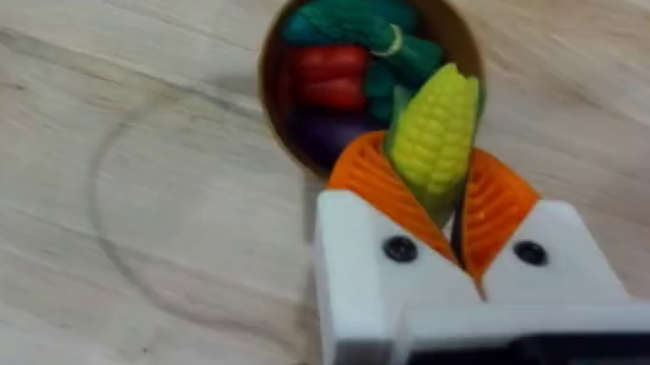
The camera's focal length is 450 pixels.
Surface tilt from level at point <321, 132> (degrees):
12°
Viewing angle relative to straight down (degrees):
5°
